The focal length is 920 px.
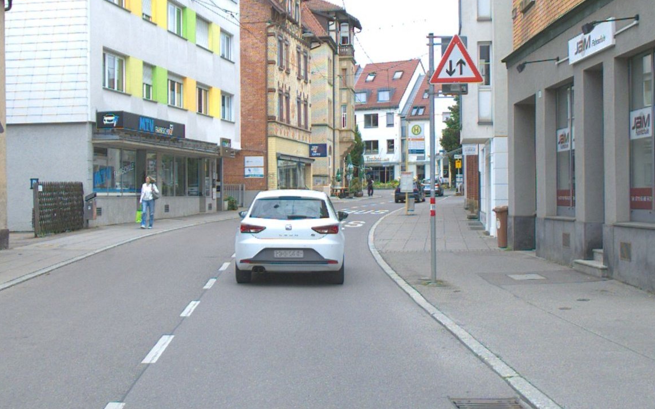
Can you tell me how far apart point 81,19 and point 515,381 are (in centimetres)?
2661

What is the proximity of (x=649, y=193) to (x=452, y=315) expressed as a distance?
14.1 ft

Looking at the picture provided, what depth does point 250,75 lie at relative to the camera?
185 ft

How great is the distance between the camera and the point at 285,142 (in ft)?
191

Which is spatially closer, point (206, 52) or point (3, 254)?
point (3, 254)

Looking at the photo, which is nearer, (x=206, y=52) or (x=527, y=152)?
(x=527, y=152)

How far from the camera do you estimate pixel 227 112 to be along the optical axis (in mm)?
47505

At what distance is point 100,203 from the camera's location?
31.9 meters

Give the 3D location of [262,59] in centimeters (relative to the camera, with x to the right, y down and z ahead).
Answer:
(-399, -848, 5626)

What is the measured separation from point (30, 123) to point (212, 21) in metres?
14.9

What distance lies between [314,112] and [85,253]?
52.0m

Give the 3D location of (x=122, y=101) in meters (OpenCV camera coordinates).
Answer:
(-7.56, -3.64, 33.65)

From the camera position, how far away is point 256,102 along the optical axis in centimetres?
5635

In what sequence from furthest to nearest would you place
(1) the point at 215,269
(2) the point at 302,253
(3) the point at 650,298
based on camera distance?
(1) the point at 215,269 → (2) the point at 302,253 → (3) the point at 650,298

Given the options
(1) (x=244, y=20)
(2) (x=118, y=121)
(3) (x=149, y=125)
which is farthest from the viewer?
(1) (x=244, y=20)

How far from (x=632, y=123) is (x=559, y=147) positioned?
4.00 m

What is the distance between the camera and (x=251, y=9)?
5624 cm

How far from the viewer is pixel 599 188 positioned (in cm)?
1557

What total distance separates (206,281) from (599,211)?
6.66m

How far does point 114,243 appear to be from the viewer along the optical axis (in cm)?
2382

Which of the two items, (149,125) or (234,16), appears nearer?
(149,125)

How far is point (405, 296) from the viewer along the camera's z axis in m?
13.1

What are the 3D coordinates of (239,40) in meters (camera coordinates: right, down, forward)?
(-4.72, -8.40, 49.14)
